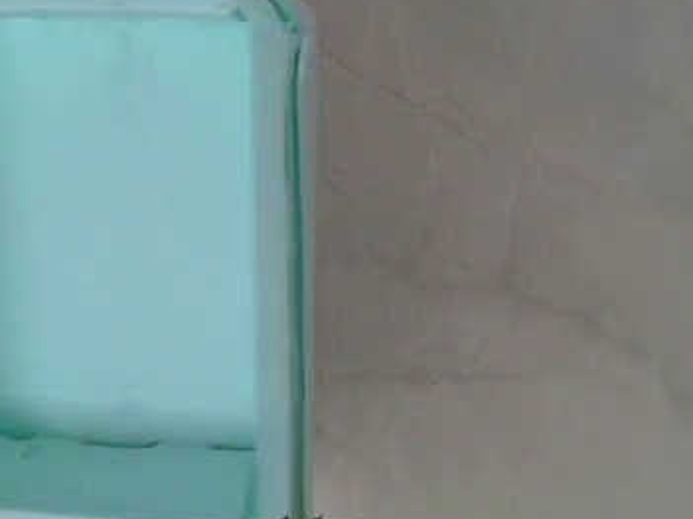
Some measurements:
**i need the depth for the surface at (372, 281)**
26.0 cm

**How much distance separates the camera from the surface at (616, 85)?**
25.4 cm

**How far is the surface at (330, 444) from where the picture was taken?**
26.6 cm

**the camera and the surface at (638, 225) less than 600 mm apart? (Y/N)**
Y

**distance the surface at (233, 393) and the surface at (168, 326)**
3.2 cm

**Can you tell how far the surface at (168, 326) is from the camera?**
26.3 cm

